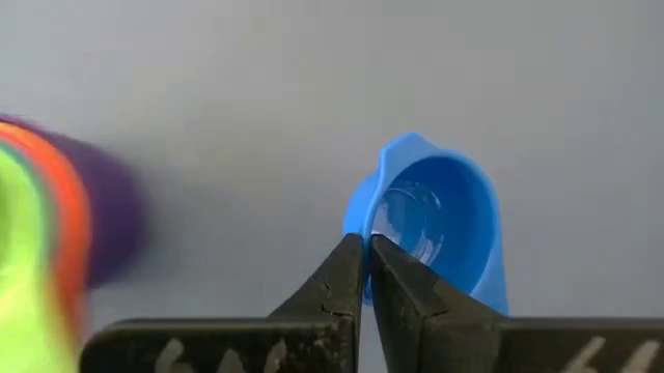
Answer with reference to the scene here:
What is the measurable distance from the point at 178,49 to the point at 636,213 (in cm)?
25.4

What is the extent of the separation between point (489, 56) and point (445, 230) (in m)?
0.100

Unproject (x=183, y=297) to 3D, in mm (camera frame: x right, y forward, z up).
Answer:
(-76, 167, -54)

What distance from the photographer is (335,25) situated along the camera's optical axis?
16.9 cm

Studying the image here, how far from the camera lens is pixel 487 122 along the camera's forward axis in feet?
0.568

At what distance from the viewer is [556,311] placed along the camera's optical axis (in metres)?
0.174

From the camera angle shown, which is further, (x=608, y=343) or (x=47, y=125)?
(x=47, y=125)

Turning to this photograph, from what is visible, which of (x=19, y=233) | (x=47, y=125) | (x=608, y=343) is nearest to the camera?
(x=608, y=343)

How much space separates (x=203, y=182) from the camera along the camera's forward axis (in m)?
0.167

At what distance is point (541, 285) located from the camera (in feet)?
0.573

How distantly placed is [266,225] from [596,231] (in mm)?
174

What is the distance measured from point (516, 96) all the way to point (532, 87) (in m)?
0.011

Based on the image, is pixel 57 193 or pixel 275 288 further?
pixel 275 288

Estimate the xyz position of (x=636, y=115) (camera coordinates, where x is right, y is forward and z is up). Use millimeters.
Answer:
(162, 179, 40)

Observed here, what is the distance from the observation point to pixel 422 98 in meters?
0.171

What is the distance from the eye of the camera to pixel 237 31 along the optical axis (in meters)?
0.167

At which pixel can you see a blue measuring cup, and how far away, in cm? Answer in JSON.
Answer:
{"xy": [436, 222], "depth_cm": 13.7}

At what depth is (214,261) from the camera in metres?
0.167
